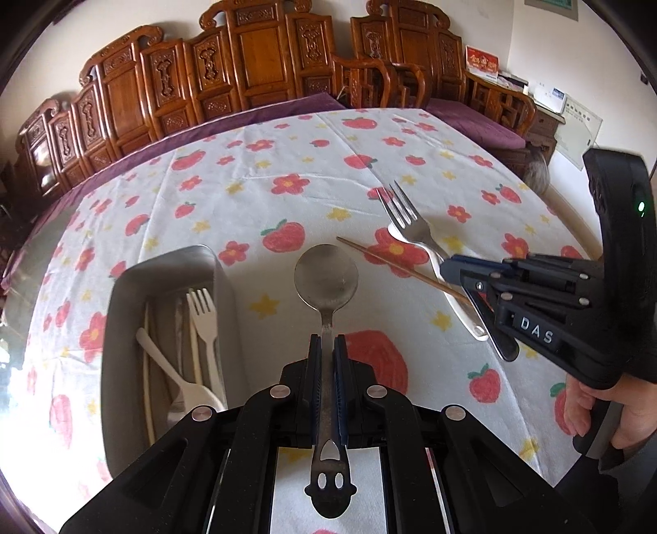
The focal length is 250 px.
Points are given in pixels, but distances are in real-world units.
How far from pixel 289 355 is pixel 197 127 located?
3.710ft

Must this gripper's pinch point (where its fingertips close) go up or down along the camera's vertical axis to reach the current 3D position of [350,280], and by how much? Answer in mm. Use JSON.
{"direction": "up", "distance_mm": 34}

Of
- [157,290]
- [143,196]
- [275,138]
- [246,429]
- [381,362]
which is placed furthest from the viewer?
[275,138]

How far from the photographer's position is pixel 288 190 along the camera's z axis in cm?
33.6

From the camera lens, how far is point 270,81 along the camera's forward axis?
2.893ft

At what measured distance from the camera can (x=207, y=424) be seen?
6.2 centimetres

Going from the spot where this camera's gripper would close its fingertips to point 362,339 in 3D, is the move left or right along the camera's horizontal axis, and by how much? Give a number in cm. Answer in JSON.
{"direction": "right", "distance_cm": 3.0}

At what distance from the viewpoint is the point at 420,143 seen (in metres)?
0.43

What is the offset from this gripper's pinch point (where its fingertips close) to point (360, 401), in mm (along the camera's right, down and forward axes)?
(11, 7, -52)

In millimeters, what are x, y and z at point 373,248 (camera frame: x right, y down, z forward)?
(49, -33, 269)

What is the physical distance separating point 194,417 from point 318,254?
130 mm

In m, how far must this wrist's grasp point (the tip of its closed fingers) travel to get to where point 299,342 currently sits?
0.09

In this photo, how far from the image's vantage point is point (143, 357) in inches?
7.64

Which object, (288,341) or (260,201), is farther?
(260,201)

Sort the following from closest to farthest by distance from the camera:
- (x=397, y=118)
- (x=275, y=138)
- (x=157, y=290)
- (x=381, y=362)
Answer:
1. (x=381, y=362)
2. (x=157, y=290)
3. (x=275, y=138)
4. (x=397, y=118)

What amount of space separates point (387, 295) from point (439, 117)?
0.91m

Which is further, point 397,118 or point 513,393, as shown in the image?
point 397,118

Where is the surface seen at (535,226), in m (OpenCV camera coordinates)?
(0.331, -0.085, 0.295)

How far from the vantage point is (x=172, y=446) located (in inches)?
1.99

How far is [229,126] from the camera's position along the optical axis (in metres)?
0.81

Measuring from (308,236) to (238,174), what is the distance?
0.20m

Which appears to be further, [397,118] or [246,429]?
[397,118]

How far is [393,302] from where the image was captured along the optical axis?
0.758 feet

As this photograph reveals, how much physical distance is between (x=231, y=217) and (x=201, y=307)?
14.1 cm

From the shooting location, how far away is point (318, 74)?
91.0cm

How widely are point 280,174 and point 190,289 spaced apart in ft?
0.73

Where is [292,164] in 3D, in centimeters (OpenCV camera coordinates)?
(-5.7, -18.6, 37.7)
